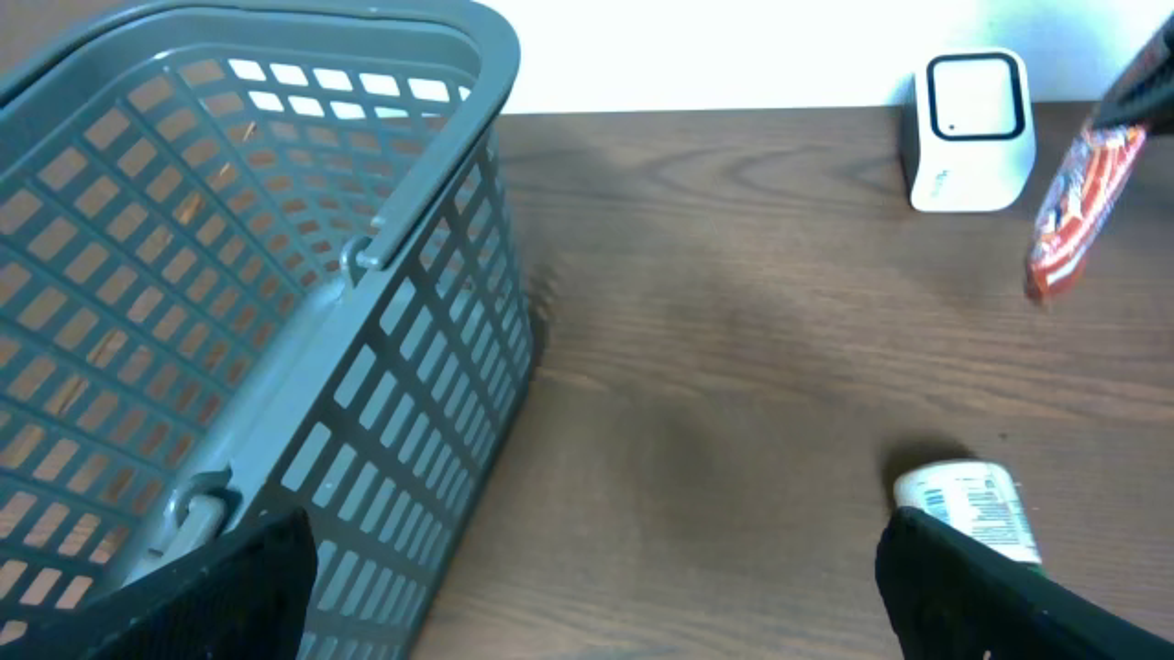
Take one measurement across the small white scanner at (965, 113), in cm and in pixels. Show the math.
Actual size ≈ 13.8 cm
Edges: (960, 51), (973, 212)
Size in pixels = √((973 - 960)² + (212 - 51)²) = 162 px
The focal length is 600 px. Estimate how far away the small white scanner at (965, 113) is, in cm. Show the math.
Distance from the camera = focal length · actual size / size in pixels = 600 · 13.8 / 162 = 51.1 cm
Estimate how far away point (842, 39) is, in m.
0.56
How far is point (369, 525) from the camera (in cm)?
29.2
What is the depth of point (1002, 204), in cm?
51.8
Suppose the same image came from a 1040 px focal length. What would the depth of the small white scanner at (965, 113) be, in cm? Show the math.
Distance from the camera = focal length · actual size / size in pixels = 1040 · 13.8 / 162 = 88.6 cm
